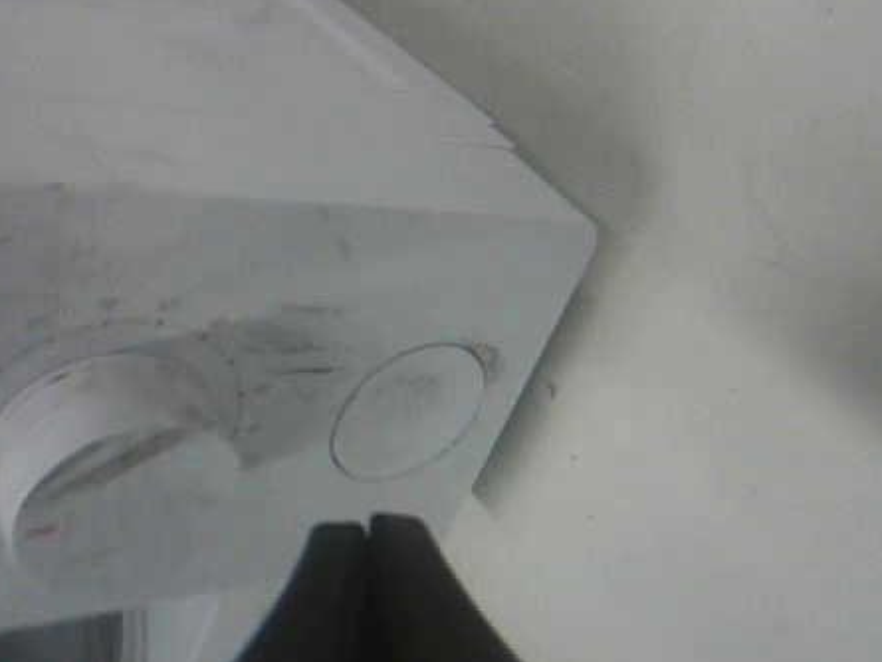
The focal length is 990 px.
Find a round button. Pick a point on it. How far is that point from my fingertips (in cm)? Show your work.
Where the fingertips would meet: at (362, 594), depth ≈ 12.0 cm
Round button: at (411, 411), depth ≈ 20.1 cm
Forward = object depth - fingertip depth = 20.1 - 12.0 = 8.1 cm
Right of the fingertips ≈ 1.0 cm
Down from the fingertips ≈ -1.6 cm
Total distance = sqrt(forward^2 + right^2 + down^2) = sqrt(8.1^2 + 1.0^2 + (-1.6)^2) = 8.3 cm
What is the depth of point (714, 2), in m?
0.199
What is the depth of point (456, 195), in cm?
18.2
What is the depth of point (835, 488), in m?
0.178
